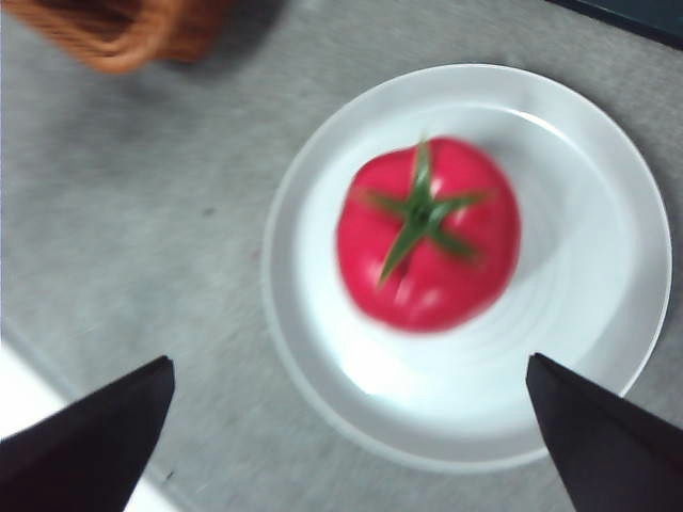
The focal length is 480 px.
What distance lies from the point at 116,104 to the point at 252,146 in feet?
0.378

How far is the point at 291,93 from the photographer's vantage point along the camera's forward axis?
281 mm

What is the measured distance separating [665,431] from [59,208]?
0.368m

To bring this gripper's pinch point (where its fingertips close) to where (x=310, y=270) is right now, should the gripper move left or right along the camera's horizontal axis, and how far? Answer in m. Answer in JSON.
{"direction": "left", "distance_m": 0.023}

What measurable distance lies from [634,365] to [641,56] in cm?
13.8

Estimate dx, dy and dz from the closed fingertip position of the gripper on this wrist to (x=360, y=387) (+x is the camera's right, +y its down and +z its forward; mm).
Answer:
(4, 38, 120)

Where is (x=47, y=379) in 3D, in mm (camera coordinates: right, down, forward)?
(-205, 85, 328)

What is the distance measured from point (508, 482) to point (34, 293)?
0.326m

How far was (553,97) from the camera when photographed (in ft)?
0.707

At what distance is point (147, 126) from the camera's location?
1.042 ft

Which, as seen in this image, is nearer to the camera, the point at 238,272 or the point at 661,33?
the point at 661,33

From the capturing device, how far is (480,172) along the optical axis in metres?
0.181

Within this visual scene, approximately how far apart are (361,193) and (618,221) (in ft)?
0.371

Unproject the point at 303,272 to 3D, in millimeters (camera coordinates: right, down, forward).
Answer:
(-25, 10, 261)

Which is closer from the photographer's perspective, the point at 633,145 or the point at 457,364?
the point at 633,145

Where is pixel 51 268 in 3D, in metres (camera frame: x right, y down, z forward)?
(-0.207, 0.010, 0.336)

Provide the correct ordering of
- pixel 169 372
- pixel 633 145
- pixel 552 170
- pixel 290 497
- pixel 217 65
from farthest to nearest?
pixel 217 65
pixel 290 497
pixel 552 170
pixel 633 145
pixel 169 372

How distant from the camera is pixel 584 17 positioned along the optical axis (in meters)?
0.229

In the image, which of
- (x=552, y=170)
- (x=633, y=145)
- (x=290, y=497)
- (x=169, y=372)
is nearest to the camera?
(x=169, y=372)

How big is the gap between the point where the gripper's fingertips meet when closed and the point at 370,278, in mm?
67

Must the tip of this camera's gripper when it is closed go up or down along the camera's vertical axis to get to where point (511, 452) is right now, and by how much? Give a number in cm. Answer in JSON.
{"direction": "down", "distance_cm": 5.6}

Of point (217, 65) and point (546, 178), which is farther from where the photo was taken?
point (217, 65)

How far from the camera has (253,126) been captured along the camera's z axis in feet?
0.946

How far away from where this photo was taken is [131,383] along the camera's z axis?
10.5 cm

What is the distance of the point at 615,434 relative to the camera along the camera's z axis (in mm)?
87

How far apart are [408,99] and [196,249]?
0.153m

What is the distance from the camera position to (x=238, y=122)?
11.52 inches
